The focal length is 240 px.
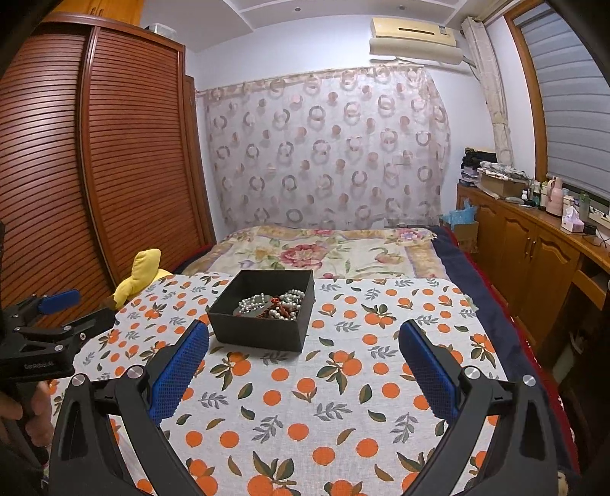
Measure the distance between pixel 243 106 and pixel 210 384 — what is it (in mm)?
2330

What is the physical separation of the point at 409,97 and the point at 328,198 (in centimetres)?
125.5

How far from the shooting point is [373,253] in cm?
119.3

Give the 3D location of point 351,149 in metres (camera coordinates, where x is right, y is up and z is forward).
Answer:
(0.425, 0.961, 1.907)

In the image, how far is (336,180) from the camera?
2049 millimetres

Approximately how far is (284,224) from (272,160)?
635 millimetres

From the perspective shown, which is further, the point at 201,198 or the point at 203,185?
the point at 203,185

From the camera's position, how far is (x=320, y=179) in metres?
2.071

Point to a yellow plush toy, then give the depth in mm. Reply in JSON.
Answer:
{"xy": [143, 275], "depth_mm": 610}

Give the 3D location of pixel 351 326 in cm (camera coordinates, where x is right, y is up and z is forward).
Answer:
(6.9, -10.1, 32.9)

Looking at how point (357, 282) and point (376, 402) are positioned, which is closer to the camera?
point (376, 402)

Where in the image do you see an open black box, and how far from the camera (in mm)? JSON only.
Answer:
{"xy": [259, 328], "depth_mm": 284}

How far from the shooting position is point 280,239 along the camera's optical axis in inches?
57.95

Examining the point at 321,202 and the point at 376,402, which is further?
the point at 321,202

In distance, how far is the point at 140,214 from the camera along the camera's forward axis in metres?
0.890

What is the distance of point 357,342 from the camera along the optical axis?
0.299m

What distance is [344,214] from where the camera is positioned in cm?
216.3

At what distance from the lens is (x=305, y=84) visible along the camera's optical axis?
1712mm

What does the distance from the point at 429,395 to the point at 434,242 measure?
1330 millimetres
